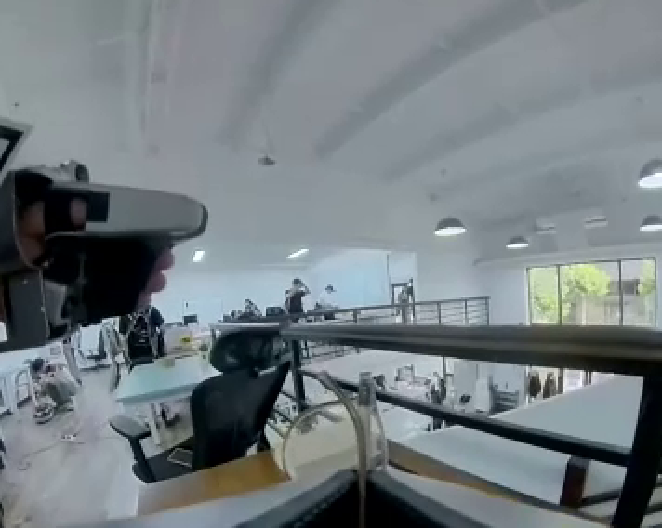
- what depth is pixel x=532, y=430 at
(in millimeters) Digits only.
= 427
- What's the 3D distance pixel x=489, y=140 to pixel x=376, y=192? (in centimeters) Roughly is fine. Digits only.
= 228
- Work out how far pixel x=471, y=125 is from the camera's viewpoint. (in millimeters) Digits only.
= 3934
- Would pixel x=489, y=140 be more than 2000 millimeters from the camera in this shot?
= yes
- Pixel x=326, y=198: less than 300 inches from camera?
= yes
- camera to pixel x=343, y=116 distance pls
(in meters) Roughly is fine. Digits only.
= 3.87
